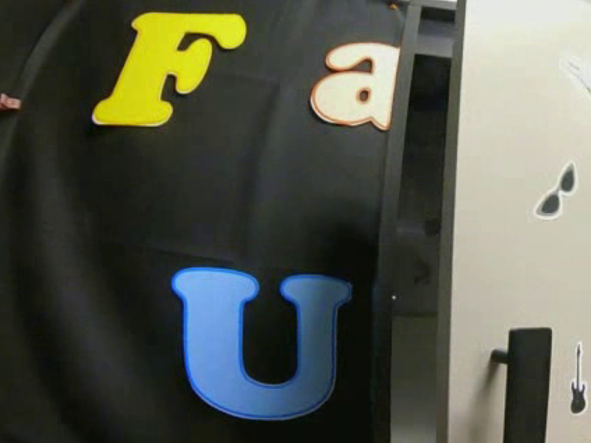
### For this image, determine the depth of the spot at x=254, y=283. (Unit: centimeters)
around 80.5 centimeters

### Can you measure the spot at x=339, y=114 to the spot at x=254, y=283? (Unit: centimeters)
around 40.3 centimeters

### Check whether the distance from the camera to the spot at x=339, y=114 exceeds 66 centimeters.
yes

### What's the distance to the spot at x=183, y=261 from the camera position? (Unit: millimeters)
around 807 millimeters

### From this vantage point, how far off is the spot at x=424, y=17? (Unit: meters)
around 0.440 meters

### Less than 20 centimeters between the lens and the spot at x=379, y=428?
no

